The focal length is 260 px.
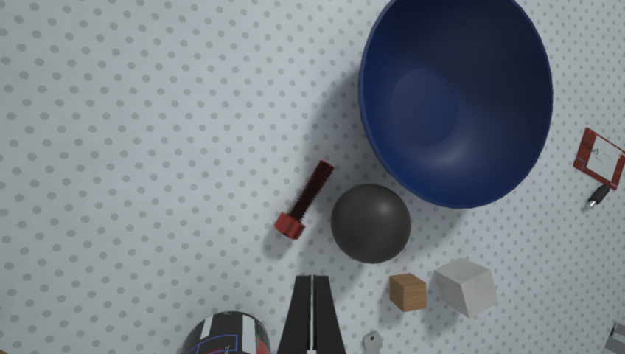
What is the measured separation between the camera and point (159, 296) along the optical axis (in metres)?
0.22

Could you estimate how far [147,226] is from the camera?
0.698ft

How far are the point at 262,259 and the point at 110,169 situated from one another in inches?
5.59

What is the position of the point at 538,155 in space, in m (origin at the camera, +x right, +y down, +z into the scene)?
(0.205, -0.020, 0.239)

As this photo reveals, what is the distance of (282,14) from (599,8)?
0.40 meters

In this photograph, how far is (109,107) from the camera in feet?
0.67

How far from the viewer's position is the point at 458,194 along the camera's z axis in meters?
0.24

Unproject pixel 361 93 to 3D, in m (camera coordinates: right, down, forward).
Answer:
(0.036, -0.062, 0.195)

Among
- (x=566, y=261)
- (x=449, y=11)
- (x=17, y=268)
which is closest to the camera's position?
(x=17, y=268)

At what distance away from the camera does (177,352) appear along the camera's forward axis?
0.22 meters

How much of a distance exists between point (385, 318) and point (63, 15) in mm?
377

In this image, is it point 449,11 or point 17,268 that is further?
point 449,11

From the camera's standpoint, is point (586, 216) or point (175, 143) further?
point (586, 216)

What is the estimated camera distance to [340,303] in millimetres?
256

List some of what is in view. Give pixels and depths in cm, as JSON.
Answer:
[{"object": "card", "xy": [600, 158], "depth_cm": 33.7}, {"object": "block", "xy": [466, 287], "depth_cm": 24.8}, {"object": "cube", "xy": [407, 292], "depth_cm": 24.6}, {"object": "plug", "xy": [598, 195], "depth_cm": 32.7}, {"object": "key", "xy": [372, 342], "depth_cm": 26.2}, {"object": "bolt", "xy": [295, 217], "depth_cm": 22.5}]

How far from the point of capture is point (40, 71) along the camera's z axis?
7.57 inches

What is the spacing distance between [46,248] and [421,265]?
32.7cm

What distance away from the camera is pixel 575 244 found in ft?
1.09
